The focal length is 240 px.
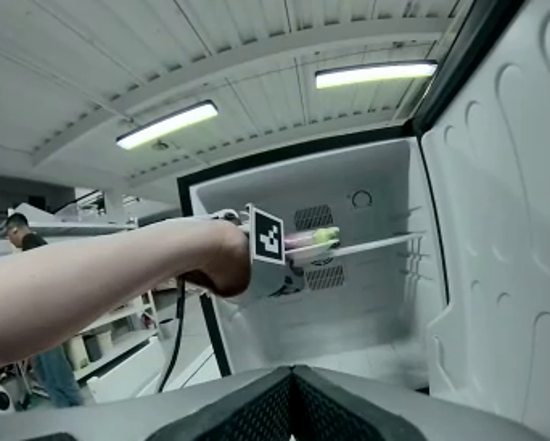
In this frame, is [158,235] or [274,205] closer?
[158,235]

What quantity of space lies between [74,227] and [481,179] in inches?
143.56

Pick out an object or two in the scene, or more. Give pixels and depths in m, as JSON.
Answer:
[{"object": "plate", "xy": [317, 237], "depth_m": 0.388}]

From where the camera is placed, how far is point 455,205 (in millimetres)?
246

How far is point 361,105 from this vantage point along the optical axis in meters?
3.433

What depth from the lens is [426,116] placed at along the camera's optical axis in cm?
26.5

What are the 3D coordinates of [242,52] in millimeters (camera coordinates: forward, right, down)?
(1997, -313, -1521)

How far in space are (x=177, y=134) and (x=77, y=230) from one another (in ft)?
6.190

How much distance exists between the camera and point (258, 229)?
23.2 centimetres

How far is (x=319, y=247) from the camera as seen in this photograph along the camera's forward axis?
375 millimetres

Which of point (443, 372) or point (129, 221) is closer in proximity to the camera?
point (443, 372)

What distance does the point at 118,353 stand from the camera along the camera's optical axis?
262.1 centimetres

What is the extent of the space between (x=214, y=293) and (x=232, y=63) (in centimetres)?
232.4

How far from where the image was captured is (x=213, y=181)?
1.314 ft

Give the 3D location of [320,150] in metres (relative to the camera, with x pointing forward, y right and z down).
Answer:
(0.369, 0.070, -0.110)

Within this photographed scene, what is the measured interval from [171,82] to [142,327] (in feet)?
12.209

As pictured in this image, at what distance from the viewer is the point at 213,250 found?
224mm

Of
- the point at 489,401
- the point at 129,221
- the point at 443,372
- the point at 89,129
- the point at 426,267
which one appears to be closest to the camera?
the point at 489,401
